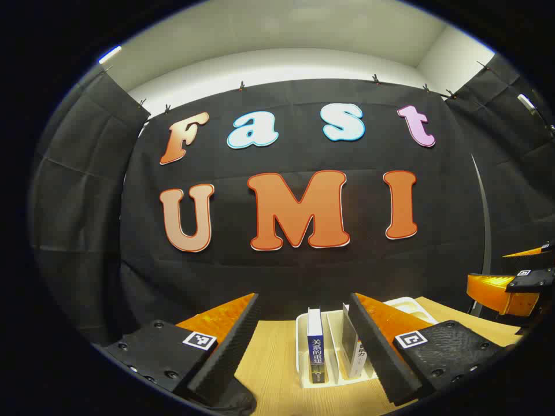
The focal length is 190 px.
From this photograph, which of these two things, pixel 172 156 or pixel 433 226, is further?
pixel 172 156

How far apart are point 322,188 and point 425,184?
525 mm

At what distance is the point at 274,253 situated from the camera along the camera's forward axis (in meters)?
0.73

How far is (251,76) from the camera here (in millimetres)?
820

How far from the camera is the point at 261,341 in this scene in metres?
0.56

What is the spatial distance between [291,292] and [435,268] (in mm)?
753

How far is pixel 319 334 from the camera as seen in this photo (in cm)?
29.7

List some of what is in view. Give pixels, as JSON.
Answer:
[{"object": "table", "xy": [273, 369]}]

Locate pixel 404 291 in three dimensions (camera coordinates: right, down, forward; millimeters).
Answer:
(606, 467, 657)

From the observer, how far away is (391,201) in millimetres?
689

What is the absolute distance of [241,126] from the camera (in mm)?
795

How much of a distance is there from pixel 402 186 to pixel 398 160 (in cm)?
14.3

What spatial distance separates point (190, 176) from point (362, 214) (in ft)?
2.60

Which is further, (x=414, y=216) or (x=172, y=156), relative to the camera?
(x=172, y=156)

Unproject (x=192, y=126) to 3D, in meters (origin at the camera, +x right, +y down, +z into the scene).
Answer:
(-0.465, -0.491, 0.826)

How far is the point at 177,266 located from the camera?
2.571 ft

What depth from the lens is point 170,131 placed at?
2.759 ft
